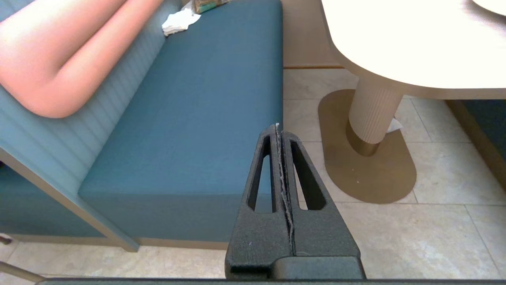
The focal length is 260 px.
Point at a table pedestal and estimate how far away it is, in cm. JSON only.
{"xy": [369, 165], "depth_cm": 111.8}
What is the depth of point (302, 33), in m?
1.46
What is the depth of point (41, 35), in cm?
48.2
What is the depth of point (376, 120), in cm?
100.1
